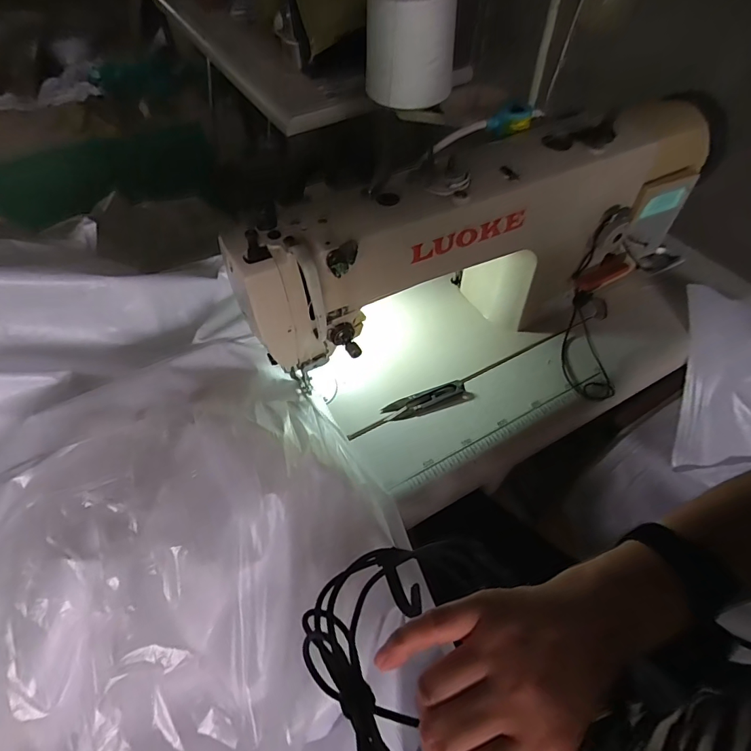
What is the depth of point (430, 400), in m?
0.526
